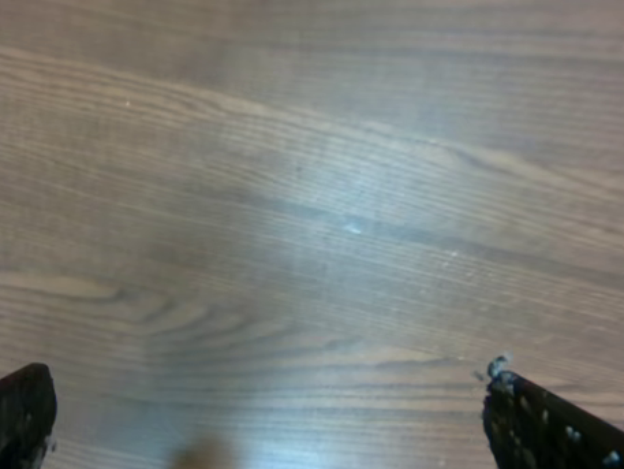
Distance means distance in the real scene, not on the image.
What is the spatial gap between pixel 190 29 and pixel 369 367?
0.959 ft

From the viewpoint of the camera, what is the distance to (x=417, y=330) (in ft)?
1.15

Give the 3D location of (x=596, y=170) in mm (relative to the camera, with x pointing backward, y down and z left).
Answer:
(-363, -50, -221)

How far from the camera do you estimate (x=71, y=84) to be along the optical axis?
32.0cm

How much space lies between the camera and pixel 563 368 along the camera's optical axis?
0.36 meters

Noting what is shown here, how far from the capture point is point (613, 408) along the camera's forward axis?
0.37 meters

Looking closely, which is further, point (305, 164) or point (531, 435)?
point (305, 164)

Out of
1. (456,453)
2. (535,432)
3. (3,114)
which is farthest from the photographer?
(456,453)

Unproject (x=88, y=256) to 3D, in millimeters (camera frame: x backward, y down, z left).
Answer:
(-323, 17, 170)

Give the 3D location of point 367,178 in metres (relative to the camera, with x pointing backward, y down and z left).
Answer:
(-0.344, -0.043, -0.042)

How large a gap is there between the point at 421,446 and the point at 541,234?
190 mm

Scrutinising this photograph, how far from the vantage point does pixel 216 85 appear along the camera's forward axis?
331mm

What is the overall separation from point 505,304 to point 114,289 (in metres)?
0.30

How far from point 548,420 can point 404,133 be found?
292 mm

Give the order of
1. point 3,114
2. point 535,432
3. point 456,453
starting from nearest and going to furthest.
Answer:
point 535,432 < point 3,114 < point 456,453

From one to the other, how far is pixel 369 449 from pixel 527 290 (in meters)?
0.17

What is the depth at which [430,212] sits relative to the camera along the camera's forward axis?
1.148ft

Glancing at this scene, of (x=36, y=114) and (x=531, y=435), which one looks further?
(x=36, y=114)

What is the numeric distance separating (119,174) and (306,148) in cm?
14.3

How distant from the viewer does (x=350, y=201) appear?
1.126 ft

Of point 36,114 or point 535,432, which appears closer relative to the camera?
point 535,432

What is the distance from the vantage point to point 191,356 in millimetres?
333

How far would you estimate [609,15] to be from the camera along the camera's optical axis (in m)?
0.36
